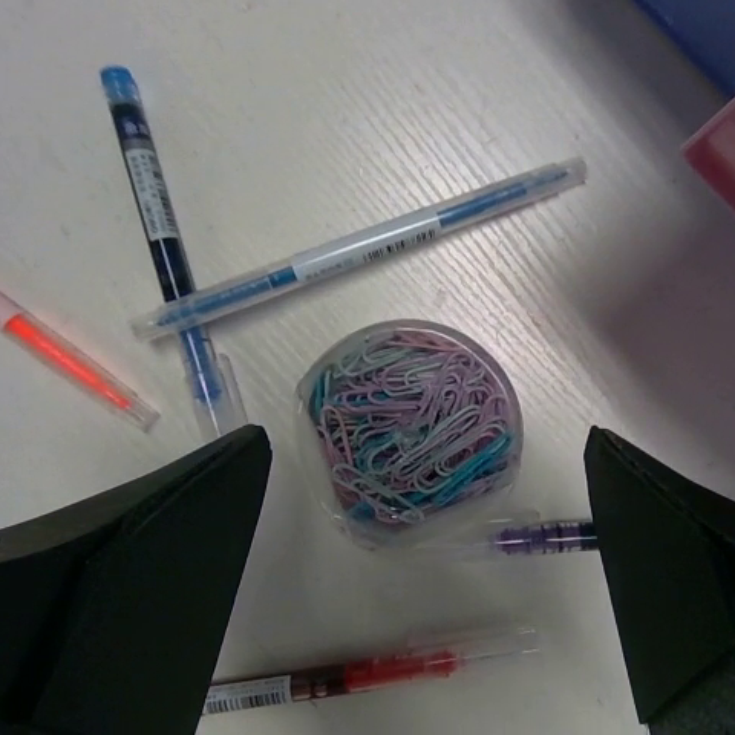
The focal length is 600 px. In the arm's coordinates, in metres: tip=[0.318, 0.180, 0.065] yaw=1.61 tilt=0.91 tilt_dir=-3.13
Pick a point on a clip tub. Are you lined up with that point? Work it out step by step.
Clip tub: at (412, 424)
Spot straight below the gripper: (425, 441)
Gap right in the image ≈ -0.003 m
Gap up in the image ≈ 0.004 m
Image right, in the arm's axes = (cos(yaw), sin(yaw)) = (cos(1.61), sin(1.61)) = (-0.039, 0.999)
Image up, in the arm's axes = (-sin(yaw), cos(yaw)) = (-0.999, -0.039)
Move = gap right × image right + gap up × image up = -0.003 × (-0.039, 0.999) + 0.004 × (-0.999, -0.039) = (-0.004, -0.003) m
Goal = tip + move = (0.318, 0.180) + (-0.004, -0.003) = (0.314, 0.177) m
Distance to move = √((-0.004)² + (-0.003)²) = 0.005 m
Lined up (within 0.02 m)? 0.005 < 0.02, so yes
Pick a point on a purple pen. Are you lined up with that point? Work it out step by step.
Purple pen: at (550, 536)
Spot straight below the gripper: (425, 441)
Gap right in the image ≈ 0.042 m
Gap up in the image ≈ -0.036 m
Image right, in the arm's axes = (cos(yaw), sin(yaw)) = (cos(1.61), sin(1.61)) = (-0.039, 0.999)
Image up, in the arm's axes = (-sin(yaw), cos(yaw)) = (-0.999, -0.039)
Move = gap right × image right + gap up × image up = 0.042 × (-0.039, 0.999) + (-0.036) × (-0.999, -0.039) = (0.034, 0.043) m
Goal = tip + move = (0.318, 0.180) + (0.034, 0.043) = (0.352, 0.223) m
Distance to move = √(0.034² + 0.043²) = 0.055 m
Lined up (within 0.02 m)? 0.055 ≥ 0.02, so no
